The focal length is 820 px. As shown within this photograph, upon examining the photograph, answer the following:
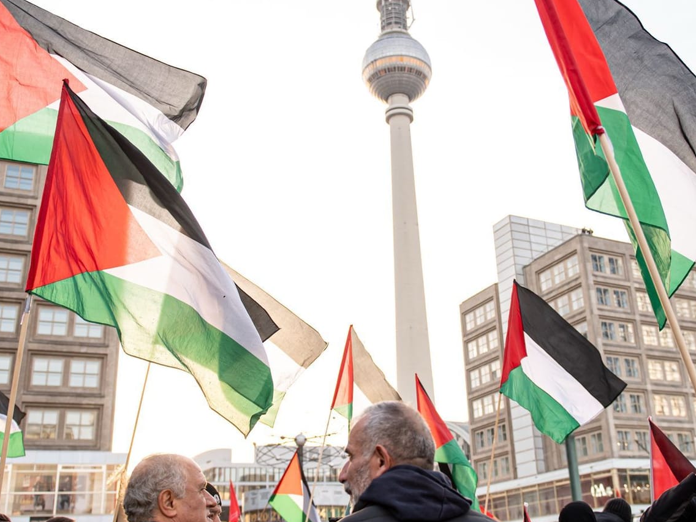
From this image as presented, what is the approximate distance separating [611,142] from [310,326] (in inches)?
195

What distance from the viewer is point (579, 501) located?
184 inches

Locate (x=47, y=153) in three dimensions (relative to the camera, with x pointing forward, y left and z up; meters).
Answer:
(6.76, 2.40, 0.86)

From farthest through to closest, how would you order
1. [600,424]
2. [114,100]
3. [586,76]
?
1. [600,424]
2. [114,100]
3. [586,76]

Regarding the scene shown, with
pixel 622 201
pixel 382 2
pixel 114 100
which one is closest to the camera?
pixel 622 201

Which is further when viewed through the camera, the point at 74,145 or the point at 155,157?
the point at 155,157

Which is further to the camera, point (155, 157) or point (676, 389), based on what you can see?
point (676, 389)

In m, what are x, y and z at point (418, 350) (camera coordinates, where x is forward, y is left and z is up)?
(57.87, -4.98, -6.35)

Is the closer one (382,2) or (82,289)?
(82,289)

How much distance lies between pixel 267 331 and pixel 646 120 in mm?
3937

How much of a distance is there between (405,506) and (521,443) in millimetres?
71372

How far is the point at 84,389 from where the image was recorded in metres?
42.9

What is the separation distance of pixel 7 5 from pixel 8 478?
128 ft

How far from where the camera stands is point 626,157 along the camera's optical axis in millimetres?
4877

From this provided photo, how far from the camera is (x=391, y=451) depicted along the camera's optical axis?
10.7ft

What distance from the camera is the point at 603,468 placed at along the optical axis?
192 ft

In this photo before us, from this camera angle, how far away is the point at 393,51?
69.2m

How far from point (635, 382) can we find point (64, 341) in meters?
42.0

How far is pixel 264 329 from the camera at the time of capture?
7.69 m

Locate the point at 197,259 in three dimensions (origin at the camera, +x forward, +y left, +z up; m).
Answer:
(5.27, 0.95, 0.01)

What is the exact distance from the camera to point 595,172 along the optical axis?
5134 mm

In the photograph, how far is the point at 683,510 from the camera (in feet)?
12.8

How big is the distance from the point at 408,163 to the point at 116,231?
58.2 meters
